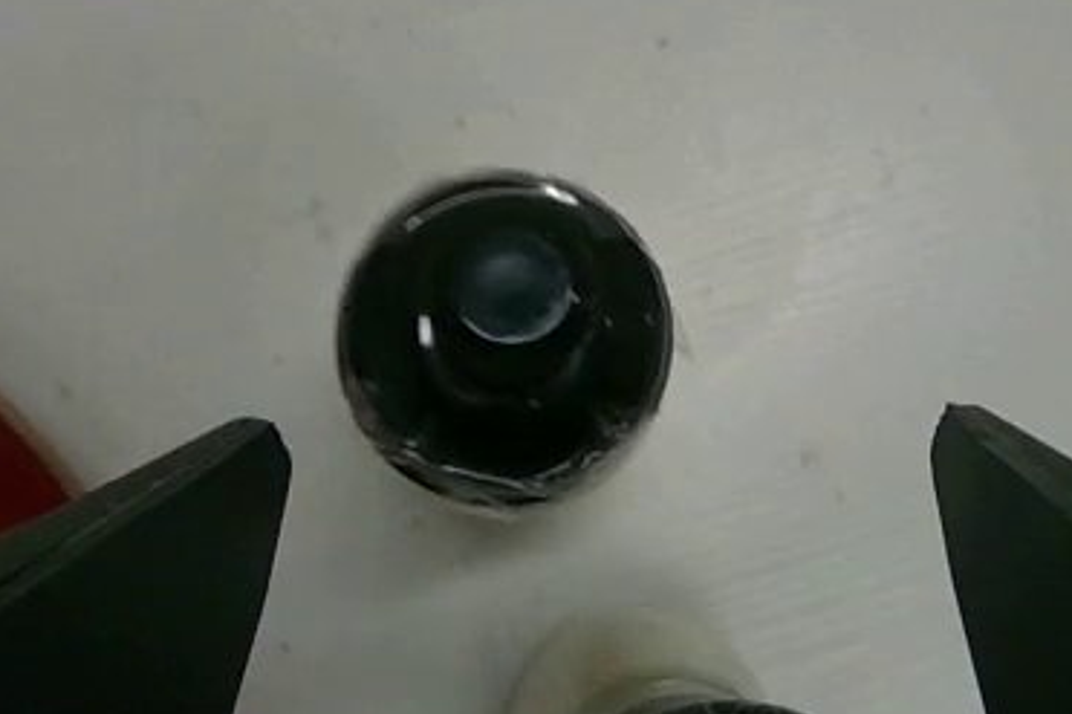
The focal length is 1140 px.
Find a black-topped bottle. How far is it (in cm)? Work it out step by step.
Pixel: (507, 310)
Edge pixels: (383, 456), (620, 218)
Span in the image = √((620 - 383)² + (456 - 218)²) = 336 px
True span ≈ 5.9 cm
Depth = focal length · true span / span in the image = 1140 · 5.9 / 336 = 20.0 cm
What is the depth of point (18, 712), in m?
0.09
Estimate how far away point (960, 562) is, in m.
0.14
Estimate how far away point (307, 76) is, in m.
0.31
